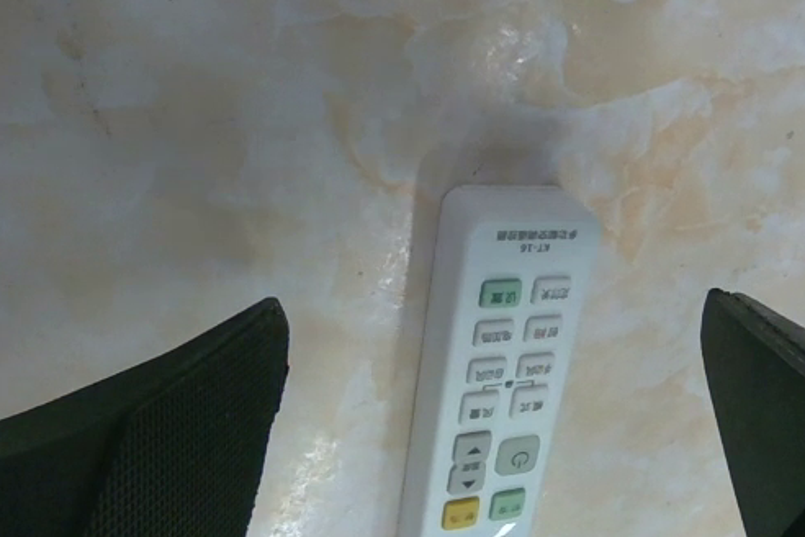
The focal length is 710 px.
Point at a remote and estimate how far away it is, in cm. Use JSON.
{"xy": [519, 231], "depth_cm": 16.4}
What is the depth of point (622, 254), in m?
0.202
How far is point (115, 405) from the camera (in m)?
0.086
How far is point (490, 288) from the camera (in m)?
0.167
